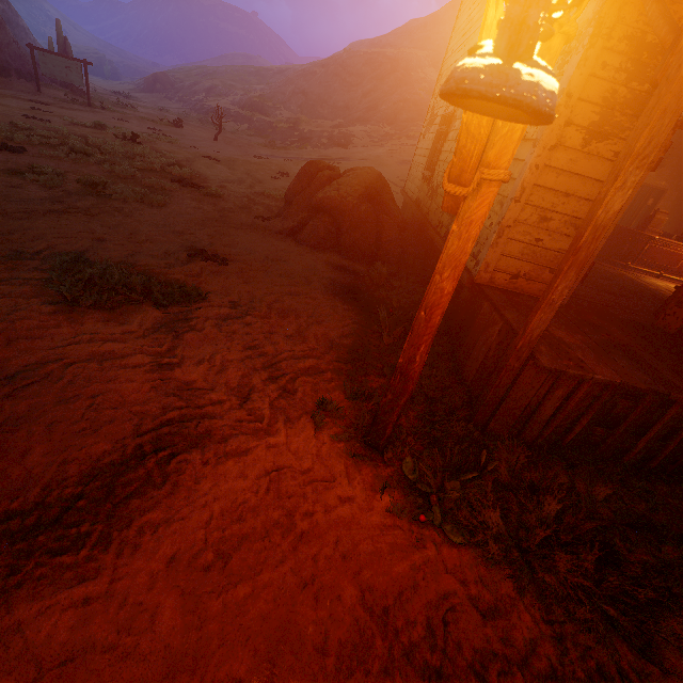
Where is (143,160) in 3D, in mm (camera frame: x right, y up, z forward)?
(-6426, 5872, 11086)

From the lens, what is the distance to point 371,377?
12.9ft

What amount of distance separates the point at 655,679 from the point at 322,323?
4113 mm

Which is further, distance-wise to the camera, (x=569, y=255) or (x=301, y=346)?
(x=301, y=346)

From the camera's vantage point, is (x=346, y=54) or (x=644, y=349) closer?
(x=644, y=349)

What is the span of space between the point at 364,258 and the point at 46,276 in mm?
5399

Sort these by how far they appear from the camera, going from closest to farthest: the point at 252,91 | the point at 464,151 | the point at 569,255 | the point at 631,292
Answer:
the point at 464,151 → the point at 569,255 → the point at 631,292 → the point at 252,91

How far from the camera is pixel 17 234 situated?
479cm

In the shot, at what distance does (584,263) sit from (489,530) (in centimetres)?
209

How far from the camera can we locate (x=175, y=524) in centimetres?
212

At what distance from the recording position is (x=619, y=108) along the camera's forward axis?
362 centimetres

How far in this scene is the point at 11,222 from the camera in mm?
5074

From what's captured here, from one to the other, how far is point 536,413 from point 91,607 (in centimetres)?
363

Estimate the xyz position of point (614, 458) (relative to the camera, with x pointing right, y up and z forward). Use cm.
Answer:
(298, -128, 374)

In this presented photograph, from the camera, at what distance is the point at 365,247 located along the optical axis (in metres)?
7.38

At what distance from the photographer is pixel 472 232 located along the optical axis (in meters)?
2.02

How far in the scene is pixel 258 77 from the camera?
5062cm

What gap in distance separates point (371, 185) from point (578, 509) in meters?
6.85

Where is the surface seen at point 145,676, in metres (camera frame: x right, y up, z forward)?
(-0.89, -1.52, 1.55)

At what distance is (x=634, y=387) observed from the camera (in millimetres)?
3041

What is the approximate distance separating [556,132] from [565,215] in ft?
3.08

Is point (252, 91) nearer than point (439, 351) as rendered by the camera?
No

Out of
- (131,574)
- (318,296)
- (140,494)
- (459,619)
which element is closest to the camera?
(131,574)
